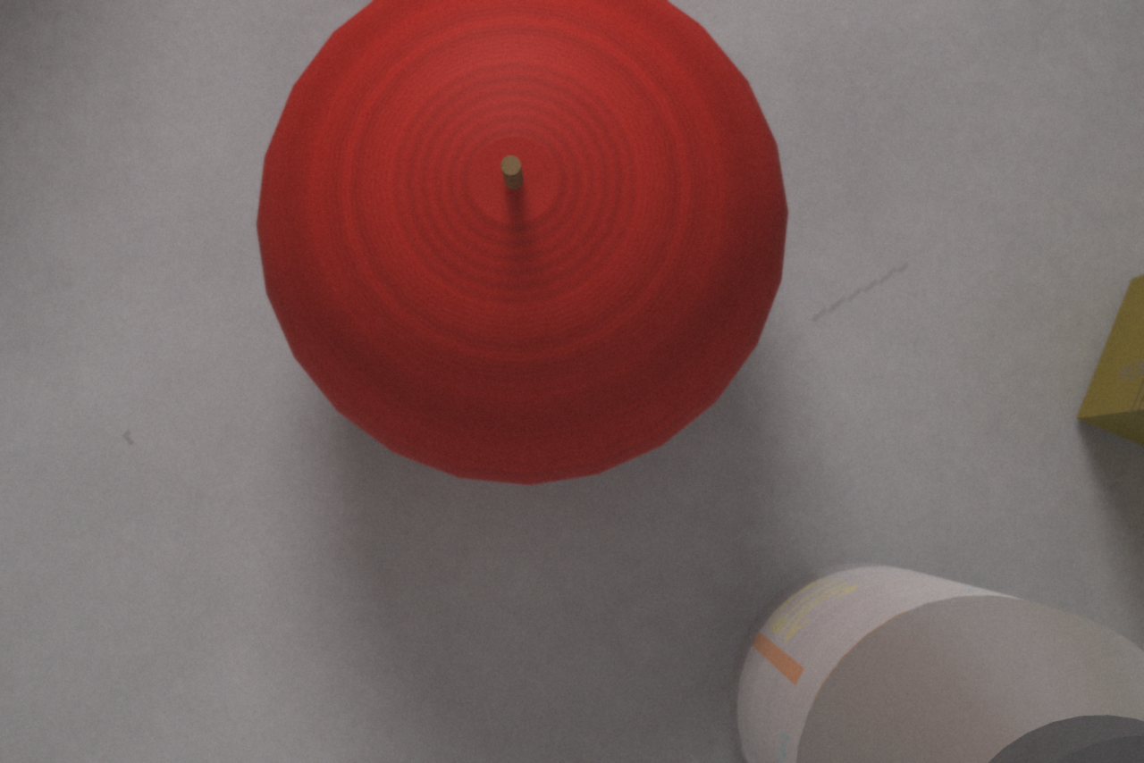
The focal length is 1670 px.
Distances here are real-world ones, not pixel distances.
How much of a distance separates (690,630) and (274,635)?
0.236 feet

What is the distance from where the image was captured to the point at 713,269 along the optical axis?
230mm

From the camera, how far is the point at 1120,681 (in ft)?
0.570

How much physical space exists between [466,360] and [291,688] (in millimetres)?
92

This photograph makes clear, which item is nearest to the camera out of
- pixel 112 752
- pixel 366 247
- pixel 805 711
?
pixel 805 711

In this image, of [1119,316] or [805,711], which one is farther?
[1119,316]

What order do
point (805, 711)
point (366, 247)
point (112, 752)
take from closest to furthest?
1. point (805, 711)
2. point (366, 247)
3. point (112, 752)

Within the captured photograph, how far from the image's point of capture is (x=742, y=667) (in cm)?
27.6

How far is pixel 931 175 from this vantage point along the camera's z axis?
0.966 ft

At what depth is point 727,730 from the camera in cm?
28.9

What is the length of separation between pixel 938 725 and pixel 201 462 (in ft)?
0.522

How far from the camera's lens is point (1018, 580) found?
0.290m

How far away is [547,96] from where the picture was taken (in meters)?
0.222

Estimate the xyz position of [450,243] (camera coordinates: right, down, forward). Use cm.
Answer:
(-1.6, -1.8, 22.1)

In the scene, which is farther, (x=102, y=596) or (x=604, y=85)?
(x=102, y=596)

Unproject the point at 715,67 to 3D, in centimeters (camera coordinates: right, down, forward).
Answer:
(2.0, -4.4, 23.7)

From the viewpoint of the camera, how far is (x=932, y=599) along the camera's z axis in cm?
20.7

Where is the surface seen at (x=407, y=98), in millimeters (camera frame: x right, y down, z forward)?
(-22, -38, 224)

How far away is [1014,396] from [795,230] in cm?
4.8

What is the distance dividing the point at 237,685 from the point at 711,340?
111 millimetres

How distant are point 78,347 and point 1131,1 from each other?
0.195 m

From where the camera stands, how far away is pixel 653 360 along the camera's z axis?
0.230 m

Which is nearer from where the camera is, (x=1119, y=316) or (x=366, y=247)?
(x=366, y=247)
